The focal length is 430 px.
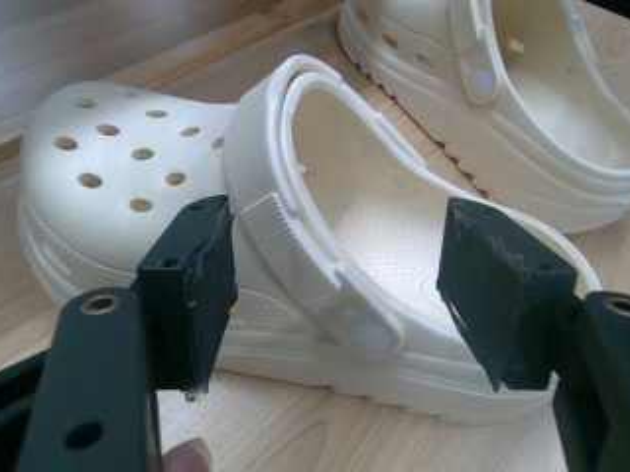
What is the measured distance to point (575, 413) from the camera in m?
0.070

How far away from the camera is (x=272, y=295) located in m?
0.151

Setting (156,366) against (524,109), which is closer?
(156,366)

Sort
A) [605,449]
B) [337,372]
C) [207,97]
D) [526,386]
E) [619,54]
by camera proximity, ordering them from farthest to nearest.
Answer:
[619,54]
[207,97]
[337,372]
[526,386]
[605,449]

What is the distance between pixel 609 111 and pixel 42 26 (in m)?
0.398

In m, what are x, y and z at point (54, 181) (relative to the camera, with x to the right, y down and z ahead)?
(-0.104, -0.022, 0.168)

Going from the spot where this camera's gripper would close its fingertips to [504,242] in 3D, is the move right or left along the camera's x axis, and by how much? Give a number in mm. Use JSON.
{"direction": "right", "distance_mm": 30}

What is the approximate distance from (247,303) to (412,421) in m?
0.091

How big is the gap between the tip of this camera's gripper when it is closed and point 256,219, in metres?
0.039

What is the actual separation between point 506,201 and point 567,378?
0.673ft

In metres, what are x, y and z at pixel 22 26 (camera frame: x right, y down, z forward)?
(-0.219, -0.157, 0.315)

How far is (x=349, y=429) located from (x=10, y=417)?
0.141 m

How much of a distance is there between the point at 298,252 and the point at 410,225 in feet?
0.282

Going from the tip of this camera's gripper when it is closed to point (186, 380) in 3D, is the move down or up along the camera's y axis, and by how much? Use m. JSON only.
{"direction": "down", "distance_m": 0.025}

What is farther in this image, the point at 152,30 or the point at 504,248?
the point at 152,30

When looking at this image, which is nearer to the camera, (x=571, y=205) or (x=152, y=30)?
(x=571, y=205)

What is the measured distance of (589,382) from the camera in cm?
7.0

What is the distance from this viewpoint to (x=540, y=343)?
0.081 metres

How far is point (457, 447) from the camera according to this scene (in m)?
0.180

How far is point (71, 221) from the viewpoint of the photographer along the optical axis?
6.41 inches

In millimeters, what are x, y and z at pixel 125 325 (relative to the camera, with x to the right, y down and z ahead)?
(-30, 14, 66)

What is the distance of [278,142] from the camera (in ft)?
0.458

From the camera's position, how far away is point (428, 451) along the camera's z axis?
0.582 ft

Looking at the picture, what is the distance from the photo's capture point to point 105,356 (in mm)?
60

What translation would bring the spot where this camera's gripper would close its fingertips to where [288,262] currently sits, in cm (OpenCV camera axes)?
(-1.8, 0.7, 2.8)

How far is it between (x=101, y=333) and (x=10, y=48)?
33.1 centimetres

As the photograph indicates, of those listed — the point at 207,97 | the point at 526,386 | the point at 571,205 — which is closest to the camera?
the point at 526,386
